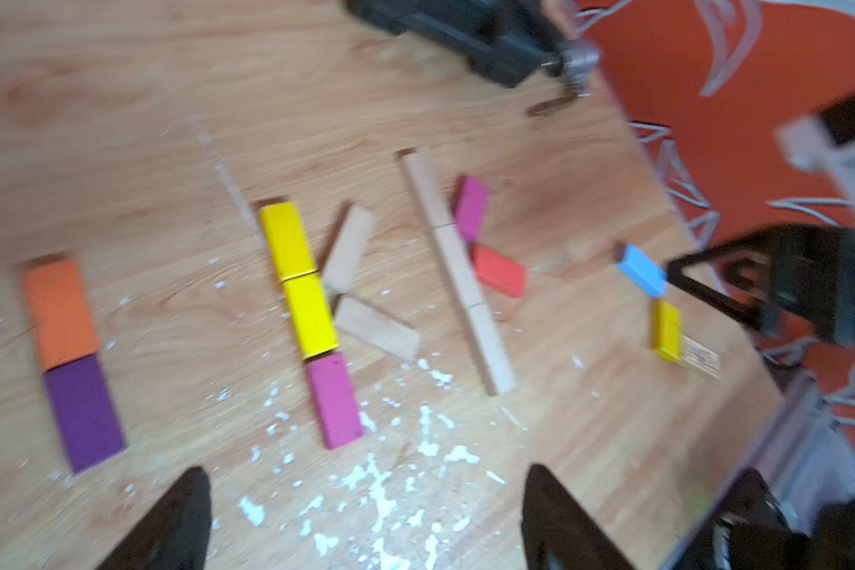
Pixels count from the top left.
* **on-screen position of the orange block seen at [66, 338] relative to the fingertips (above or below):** above
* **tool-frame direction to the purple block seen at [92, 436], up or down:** down
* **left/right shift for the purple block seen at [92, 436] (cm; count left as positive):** +17
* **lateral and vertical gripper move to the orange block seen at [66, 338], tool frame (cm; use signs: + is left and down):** +19, +9
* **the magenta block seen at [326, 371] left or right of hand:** left
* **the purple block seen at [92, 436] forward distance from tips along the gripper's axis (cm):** 12
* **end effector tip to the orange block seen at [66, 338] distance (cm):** 26
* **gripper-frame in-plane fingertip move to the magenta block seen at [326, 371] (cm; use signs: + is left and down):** +3, +14
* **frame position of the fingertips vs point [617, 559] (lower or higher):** higher
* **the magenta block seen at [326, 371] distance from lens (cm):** 33
